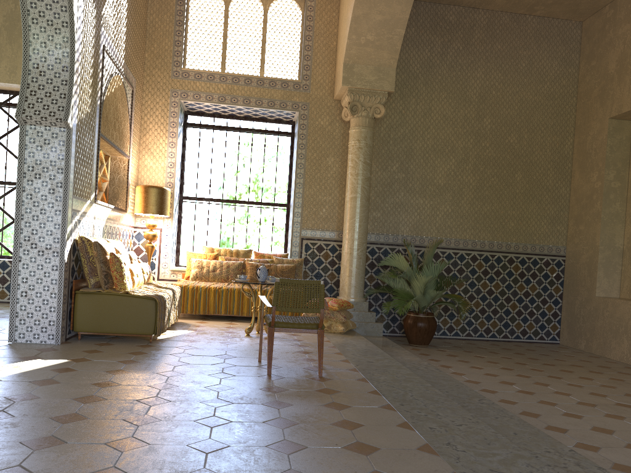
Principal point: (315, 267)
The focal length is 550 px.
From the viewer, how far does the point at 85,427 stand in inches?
174

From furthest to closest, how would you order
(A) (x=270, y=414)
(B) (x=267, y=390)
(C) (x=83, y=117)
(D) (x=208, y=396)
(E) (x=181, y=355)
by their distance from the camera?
(C) (x=83, y=117) → (E) (x=181, y=355) → (B) (x=267, y=390) → (D) (x=208, y=396) → (A) (x=270, y=414)

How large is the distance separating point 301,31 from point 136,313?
8.57m

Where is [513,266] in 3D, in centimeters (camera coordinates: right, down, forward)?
(508, 0, 1398)

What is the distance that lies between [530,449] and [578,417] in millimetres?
2395

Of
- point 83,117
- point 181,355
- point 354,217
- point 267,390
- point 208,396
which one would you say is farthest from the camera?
point 354,217

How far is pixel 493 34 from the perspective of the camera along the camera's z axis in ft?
45.1

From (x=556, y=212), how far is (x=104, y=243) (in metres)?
11.0

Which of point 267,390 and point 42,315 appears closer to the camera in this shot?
point 267,390

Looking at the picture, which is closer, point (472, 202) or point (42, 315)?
point (42, 315)

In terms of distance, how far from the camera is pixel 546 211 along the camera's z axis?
14050 mm

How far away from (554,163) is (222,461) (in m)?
12.9

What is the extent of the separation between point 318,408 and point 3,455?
273cm

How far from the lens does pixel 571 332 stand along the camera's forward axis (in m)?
13.7

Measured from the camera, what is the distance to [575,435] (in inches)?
248

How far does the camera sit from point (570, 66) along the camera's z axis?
14038 mm

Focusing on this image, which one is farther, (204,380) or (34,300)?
(34,300)

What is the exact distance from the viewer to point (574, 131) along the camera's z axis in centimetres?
1410

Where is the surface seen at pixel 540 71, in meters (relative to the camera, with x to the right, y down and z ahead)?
(5.74, -4.99, 13.94)

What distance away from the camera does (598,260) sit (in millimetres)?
12842

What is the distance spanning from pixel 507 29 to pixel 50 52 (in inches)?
431

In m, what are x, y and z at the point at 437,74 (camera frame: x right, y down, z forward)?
(3.05, -4.81, 13.60)

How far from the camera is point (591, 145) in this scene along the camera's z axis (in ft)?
43.9
